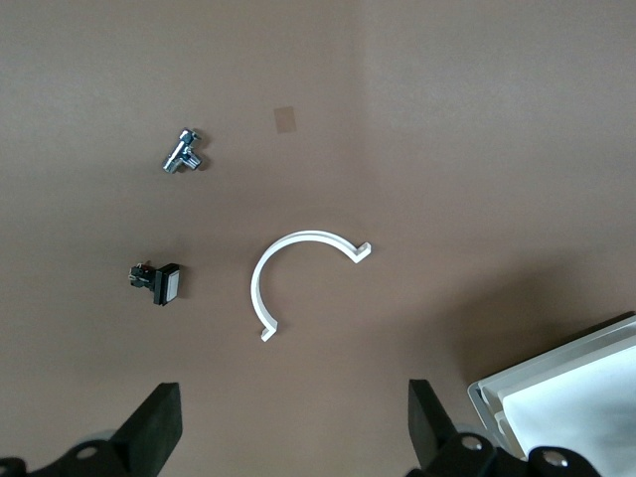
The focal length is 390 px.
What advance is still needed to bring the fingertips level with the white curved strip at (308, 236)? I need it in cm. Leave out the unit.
34.2

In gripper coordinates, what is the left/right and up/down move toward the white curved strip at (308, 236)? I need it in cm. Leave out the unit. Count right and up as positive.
(-0.7, 4.1)

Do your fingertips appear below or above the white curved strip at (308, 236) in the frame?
Below.

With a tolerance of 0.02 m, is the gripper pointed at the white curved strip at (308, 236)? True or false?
False.

